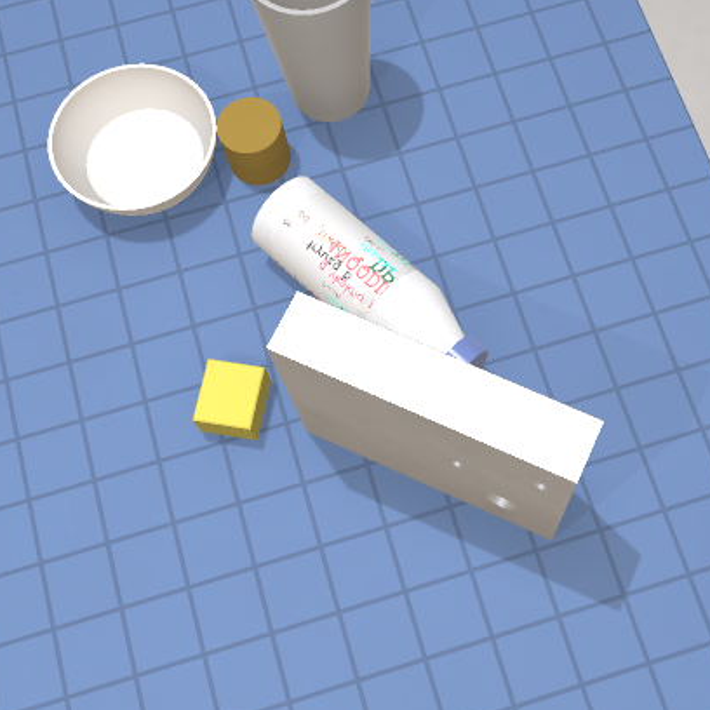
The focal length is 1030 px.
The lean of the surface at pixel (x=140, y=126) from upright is 90 degrees.
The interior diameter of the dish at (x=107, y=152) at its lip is 0.09 m.
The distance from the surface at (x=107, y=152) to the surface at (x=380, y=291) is 0.21 m.
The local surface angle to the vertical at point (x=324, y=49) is 5 degrees.
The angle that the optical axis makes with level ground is 68 degrees.
